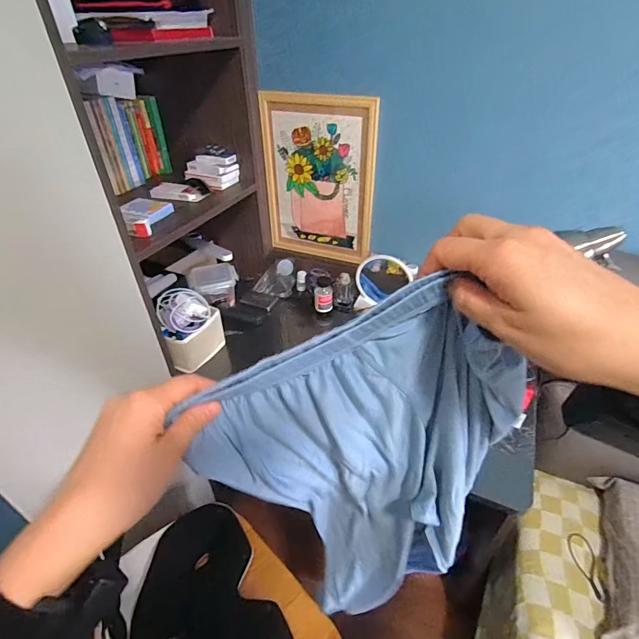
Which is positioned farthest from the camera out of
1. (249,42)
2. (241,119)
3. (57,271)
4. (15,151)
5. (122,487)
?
(241,119)

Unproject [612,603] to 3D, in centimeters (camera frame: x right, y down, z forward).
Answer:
(60.9, 59.1, 80.1)

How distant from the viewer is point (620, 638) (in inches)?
29.05

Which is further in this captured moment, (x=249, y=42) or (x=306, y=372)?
(x=249, y=42)

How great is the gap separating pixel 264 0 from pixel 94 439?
1044 millimetres

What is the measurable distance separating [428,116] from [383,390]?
0.951 metres

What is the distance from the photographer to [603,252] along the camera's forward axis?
2.586ft

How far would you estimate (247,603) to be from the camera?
3.002 ft

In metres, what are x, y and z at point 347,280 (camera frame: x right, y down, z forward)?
(0.084, -0.119, 1.179)

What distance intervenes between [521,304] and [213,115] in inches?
45.62

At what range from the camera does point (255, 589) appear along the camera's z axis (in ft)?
3.051

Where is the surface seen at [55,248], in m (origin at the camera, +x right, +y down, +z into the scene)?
(-0.480, -0.130, 0.702)

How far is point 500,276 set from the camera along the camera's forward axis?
20.1 cm

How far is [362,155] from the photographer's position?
1.025 m

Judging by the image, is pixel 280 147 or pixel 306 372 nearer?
pixel 306 372

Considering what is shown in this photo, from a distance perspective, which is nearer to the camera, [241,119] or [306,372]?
[306,372]

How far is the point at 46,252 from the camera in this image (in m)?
0.689

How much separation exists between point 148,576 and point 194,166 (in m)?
1.089

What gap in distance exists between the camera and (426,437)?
36.7 cm

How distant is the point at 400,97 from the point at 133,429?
1066 millimetres

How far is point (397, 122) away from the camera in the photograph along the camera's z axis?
106.1cm

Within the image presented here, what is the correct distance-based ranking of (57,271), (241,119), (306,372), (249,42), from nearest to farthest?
(306,372) < (57,271) < (249,42) < (241,119)

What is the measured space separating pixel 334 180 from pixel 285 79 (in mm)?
281
